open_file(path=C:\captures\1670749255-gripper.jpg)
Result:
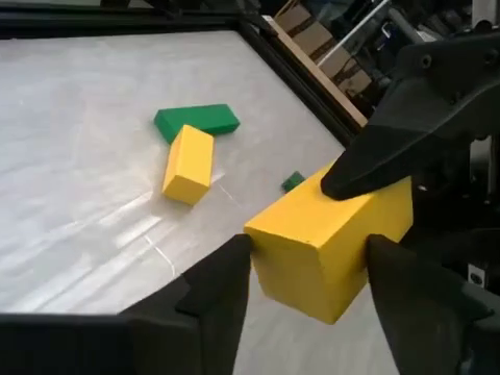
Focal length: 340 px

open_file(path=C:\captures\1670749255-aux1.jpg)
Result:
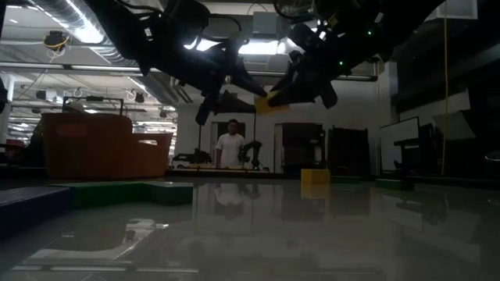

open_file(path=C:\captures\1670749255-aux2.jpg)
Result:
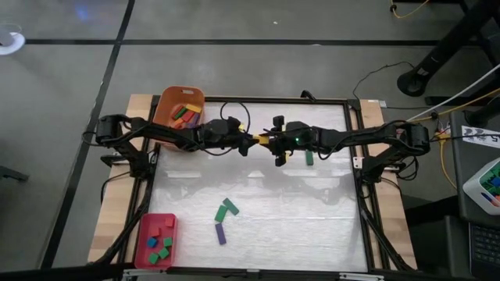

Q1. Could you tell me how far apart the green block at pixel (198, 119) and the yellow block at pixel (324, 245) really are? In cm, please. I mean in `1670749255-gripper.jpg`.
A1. The green block at pixel (198, 119) and the yellow block at pixel (324, 245) sit about 27.1 cm from each other.

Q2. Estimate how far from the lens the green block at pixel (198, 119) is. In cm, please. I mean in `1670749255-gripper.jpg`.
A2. The green block at pixel (198, 119) lies at roughly 33.9 cm from the camera.

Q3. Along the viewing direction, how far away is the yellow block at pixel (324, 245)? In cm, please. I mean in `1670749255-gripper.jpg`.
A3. The range from the camera to the yellow block at pixel (324, 245) is 9.1 cm.

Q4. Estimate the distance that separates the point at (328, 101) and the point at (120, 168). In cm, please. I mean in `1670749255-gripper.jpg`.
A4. The actual distance between the point at (328, 101) and the point at (120, 168) is close to 38.9 cm.

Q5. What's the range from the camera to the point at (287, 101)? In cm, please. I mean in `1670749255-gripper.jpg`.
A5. The point at (287, 101) is at a depth of 51.0 cm.

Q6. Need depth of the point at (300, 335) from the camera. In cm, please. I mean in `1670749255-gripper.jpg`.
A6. The camera sees the point at (300, 335) at a depth of 27.9 cm.

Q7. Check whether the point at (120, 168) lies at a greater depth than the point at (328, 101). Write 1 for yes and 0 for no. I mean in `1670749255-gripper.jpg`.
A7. 0

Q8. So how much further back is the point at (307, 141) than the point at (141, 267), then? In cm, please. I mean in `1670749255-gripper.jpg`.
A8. Measured from the camera, the point at (307, 141) sits behind the point at (141, 267) by 23.5 cm.

